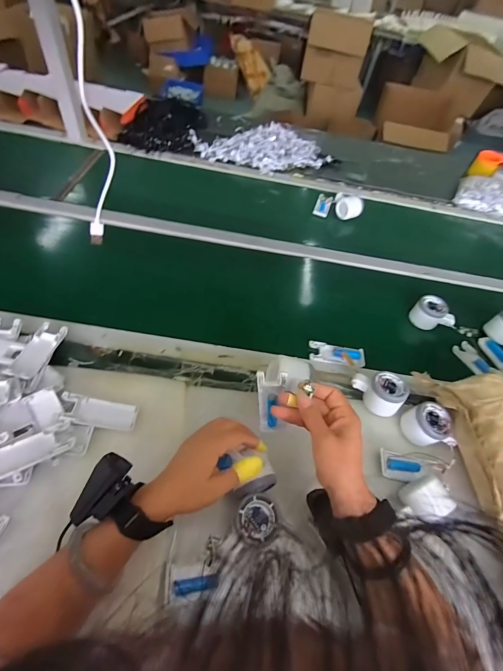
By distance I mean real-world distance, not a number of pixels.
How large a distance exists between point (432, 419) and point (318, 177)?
837 millimetres

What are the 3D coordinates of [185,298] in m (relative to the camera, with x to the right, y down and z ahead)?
(-0.164, -0.091, 0.790)

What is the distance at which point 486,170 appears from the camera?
1153mm

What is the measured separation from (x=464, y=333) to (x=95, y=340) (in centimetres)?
71.3

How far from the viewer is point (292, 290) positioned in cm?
85.5

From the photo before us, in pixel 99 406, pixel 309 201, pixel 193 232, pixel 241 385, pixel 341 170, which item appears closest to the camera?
pixel 99 406

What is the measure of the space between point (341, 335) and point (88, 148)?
2.889 ft

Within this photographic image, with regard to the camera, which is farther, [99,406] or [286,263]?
[286,263]

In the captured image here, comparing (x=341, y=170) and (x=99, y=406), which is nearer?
(x=99, y=406)

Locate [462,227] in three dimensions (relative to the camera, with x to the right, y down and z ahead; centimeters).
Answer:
(68.5, -35.2, 103.5)

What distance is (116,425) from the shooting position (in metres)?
0.452

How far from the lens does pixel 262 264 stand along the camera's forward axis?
847mm

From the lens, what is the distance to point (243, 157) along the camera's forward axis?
0.989 metres

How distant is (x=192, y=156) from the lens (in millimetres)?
1007

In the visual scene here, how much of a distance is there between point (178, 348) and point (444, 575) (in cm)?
49.2

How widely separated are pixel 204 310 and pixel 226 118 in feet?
2.691

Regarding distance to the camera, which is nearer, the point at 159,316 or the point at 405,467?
the point at 405,467

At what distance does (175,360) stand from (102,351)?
123 millimetres

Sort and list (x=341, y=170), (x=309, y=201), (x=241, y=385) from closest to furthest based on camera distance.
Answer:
(x=241, y=385)
(x=309, y=201)
(x=341, y=170)

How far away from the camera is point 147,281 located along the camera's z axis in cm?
72.0

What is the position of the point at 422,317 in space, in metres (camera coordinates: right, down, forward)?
(0.358, -0.037, 0.667)

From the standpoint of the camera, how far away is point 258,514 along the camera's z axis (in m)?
0.388

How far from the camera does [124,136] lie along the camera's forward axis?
3.150 feet
